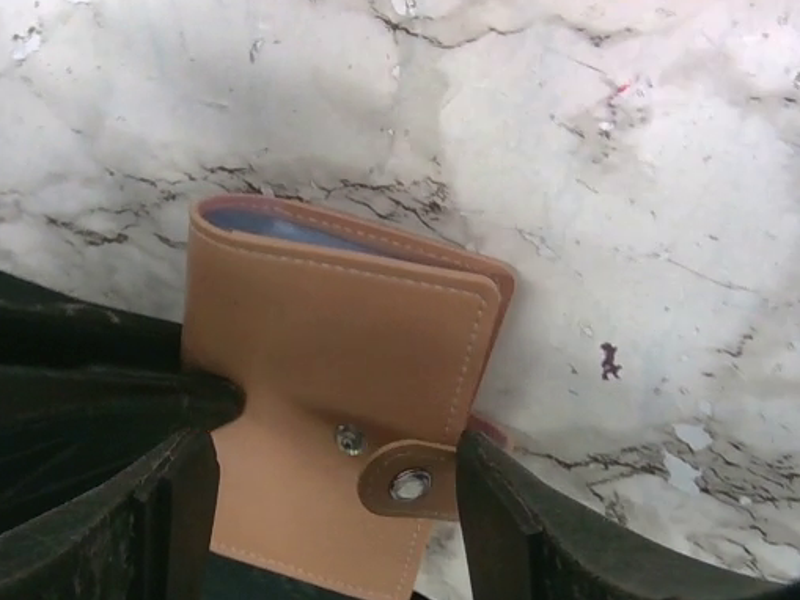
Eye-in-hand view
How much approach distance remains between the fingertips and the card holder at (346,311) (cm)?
2.5 centimeters

